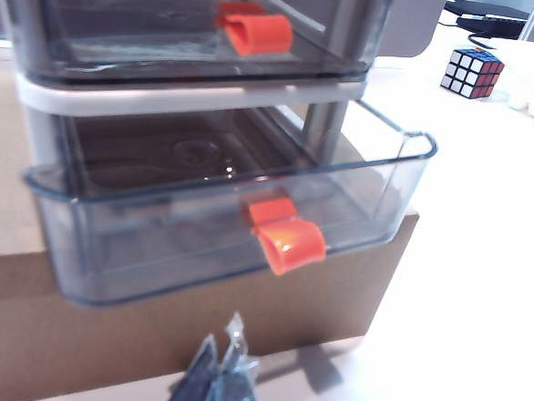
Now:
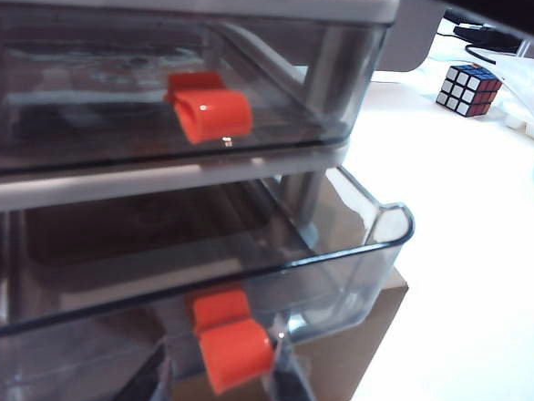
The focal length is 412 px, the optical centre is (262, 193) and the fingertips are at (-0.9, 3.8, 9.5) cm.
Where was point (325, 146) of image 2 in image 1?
[347, 79]
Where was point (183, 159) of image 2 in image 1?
[230, 81]
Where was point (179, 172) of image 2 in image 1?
[227, 93]
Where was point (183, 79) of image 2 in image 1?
[228, 3]
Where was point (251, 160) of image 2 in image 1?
[286, 87]
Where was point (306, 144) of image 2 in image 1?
[331, 76]
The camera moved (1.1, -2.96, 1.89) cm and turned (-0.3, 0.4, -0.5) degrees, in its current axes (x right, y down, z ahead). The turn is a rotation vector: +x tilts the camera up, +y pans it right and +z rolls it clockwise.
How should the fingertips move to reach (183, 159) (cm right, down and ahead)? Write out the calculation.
Same point in image 1: (230, 81)
Lens distortion: small
Without the rotation = (230, 81) rotated by (0.3, -0.4, 0.5) degrees = (228, 78)
Shift in y = 78 - 159 = -81 px
Pixels from centre = 78 - 193 = -115 px
Depth = (focal length * move down - pixels from centre * move ahead) / shift = (412 * (-2.96) - (-115) * 1.89) / (-81) = (-1219.52 - (-217.35)) / (-81) = -1002.17 / (-81) = 12.4 cm
Right of the camera = (x - centre x) * depth / focal length = (183 - 262) * 12.4 / 412 = -2.4 cm
Down from the camera = (y - centre y) * depth / focal length = (159 - 193) * 12.4 / 412 = -1.0 cm
From the fingertips = (right, down, depth) - fingertips = (-2.4, -1.0, 12.4) - (-0.9, 3.8, 9.5) = (-1.5, -4.8, 2.9) cm
If I closed now, would that point be between the fingertips? no
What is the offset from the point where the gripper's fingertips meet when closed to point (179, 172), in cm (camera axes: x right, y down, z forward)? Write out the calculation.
Same point in image 1: (227, 93)
Lens distortion: small
Without the rotation = (227, 93) rotated by (0.3, -0.4, 0.5) degrees = (225, 90)
Shift in y = 90 - 172 = -82 px
Pixels from centre = 90 - 193 = -103 px
Depth = (focal length * move down - pixels from centre * move ahead) / shift = (412 * (-2.96) - (-103) * 1.89) / (-82) = (-1219.52 - (-194.67)) / (-82) = -1024.85 / (-82) = 12.5 cm
Right of the camera = (x - centre x) * depth / focal length = (179 - 262) * 12.5 / 412 = -2.5 cm
Down from the camera = (y - centre y) * depth / focal length = (172 - 193) * 12.5 / 412 = -0.6 cm
From the fingertips = (right, down, depth) - fingertips = (-2.5, -0.6, 12.5) - (-0.9, 3.8, 9.5) = (-1.6, -4.4, 3.0) cm
If I closed now, would that point be between the fingertips? no
